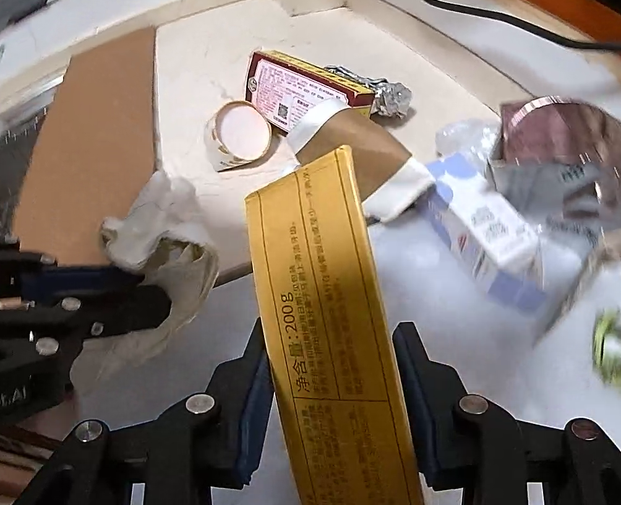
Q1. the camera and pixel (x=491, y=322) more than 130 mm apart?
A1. yes

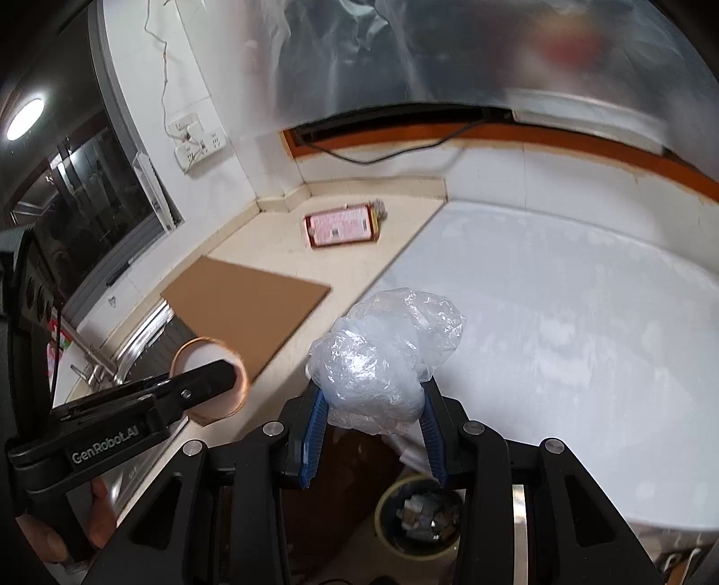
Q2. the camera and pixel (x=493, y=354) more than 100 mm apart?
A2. yes

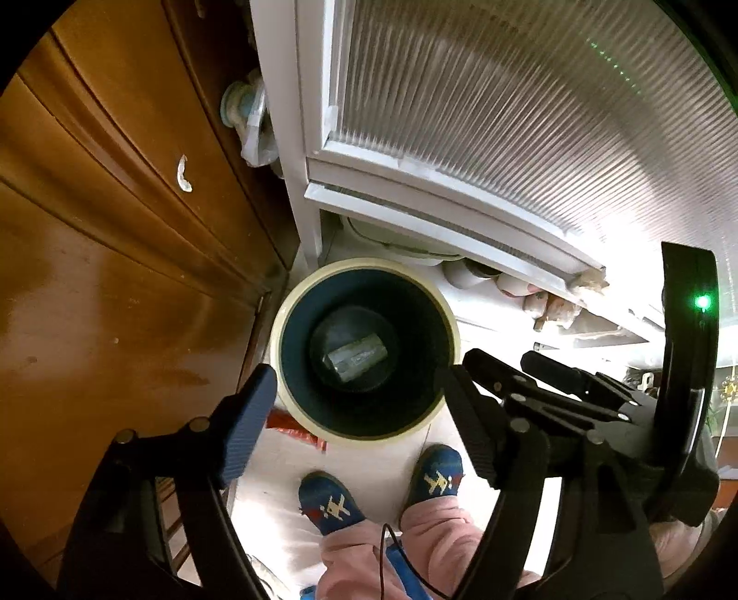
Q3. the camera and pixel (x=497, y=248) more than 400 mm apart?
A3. no

